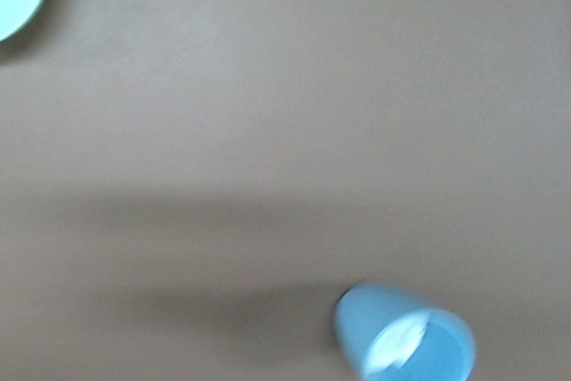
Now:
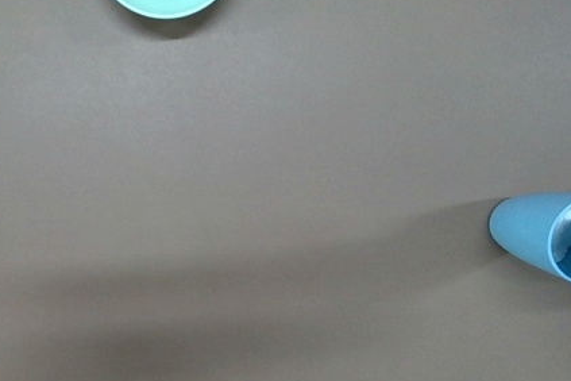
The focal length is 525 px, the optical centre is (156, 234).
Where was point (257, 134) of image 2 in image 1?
[77, 189]
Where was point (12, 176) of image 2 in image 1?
out of view
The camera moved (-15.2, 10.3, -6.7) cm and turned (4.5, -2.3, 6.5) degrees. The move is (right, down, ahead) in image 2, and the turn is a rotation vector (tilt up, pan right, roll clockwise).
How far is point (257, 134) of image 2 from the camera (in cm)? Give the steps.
Match in image 1: (77, 189)
Lens distortion: small
Without the rotation = (77, 189) rotated by (-4.5, 2.3, -6.5) degrees = (96, 238)
Shift in x = 96 - 257 = -161 px
Pixels from centre = 96 - 156 = -60 px
Depth = (focal length · move right - pixels from centre · move ahead) / shift = (525 · (-15.2) - (-60) · (-6.7)) / (-161) = (-7980 - 402) / (-161) = -8382 / (-161) = 52.1 cm
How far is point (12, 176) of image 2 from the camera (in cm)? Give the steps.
Match in image 1: out of view, so can't triangulate
Estimated depth ≈ 53.3 cm
